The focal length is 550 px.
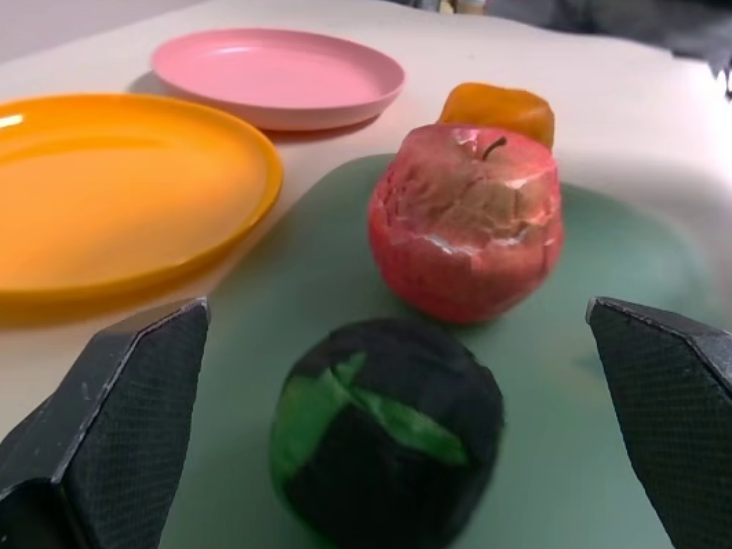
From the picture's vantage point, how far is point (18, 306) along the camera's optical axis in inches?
8.04

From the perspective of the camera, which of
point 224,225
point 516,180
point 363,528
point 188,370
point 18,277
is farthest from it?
point 224,225

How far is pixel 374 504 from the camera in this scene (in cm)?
11.5

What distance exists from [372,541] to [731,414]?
79 millimetres

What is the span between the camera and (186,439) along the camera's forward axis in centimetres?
8.8

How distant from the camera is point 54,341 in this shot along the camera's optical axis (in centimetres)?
19.9

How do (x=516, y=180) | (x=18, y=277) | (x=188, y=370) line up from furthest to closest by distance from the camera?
1. (x=18, y=277)
2. (x=516, y=180)
3. (x=188, y=370)

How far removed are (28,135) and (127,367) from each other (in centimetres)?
30.9

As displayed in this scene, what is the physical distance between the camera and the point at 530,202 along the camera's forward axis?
18.9cm

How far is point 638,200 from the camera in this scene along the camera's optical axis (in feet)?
1.105

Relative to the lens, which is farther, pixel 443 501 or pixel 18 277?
pixel 18 277

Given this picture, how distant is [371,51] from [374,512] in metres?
0.435

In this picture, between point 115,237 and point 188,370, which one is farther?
point 115,237

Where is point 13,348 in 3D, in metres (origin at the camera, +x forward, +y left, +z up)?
(0.193, 0.129, -0.027)

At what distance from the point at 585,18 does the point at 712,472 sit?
98.0 centimetres

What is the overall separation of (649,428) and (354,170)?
10.56 inches

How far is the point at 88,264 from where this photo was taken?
23.3cm

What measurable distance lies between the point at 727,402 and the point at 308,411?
8.0cm

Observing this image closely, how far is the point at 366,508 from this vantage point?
0.379 feet

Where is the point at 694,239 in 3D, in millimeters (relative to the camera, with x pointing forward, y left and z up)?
(306, -183, 20)

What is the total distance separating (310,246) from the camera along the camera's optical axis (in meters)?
0.262

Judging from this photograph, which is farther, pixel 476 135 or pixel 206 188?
pixel 206 188

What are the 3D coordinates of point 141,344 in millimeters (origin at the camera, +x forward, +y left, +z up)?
(72, 30, -9)
